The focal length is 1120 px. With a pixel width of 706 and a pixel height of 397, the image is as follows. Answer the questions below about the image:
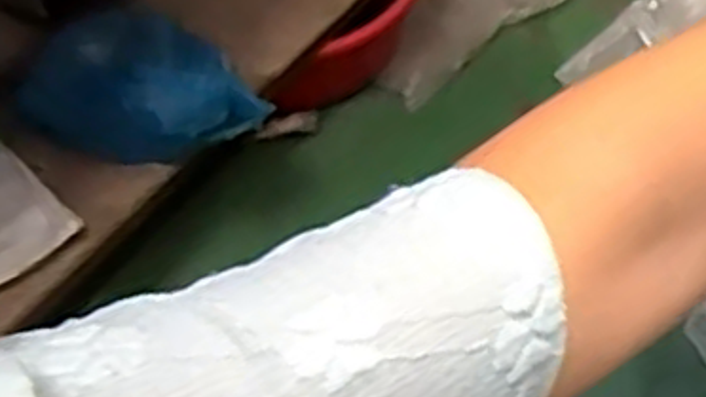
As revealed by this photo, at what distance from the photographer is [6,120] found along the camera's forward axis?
1.349 meters

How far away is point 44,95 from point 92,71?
6.6 centimetres

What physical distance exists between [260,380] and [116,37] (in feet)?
3.692

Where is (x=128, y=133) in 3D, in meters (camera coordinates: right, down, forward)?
(-0.253, -0.073, 1.276)

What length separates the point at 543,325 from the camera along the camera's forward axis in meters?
0.275

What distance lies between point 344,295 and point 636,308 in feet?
0.296

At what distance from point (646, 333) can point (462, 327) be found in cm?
7.7

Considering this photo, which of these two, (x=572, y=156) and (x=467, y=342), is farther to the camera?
(x=572, y=156)

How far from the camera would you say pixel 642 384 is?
0.563 m

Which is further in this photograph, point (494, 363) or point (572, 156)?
point (572, 156)

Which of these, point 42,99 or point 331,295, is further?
point 42,99

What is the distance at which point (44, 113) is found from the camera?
1335 millimetres

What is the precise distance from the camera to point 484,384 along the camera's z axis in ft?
0.876

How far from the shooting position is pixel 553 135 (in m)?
0.302

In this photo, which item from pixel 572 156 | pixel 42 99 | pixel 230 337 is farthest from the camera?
pixel 42 99

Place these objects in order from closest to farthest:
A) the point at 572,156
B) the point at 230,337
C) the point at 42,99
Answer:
the point at 230,337, the point at 572,156, the point at 42,99

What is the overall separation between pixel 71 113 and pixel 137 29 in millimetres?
131

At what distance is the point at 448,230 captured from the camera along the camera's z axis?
0.280 meters

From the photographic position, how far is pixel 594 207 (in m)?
0.292

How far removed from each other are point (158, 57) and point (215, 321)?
1.040 metres

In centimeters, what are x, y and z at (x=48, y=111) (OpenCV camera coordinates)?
(-35.7, -10.2, 133.3)

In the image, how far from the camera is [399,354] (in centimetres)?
25.7

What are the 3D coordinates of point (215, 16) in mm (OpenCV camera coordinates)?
(-188, -250, 1550)
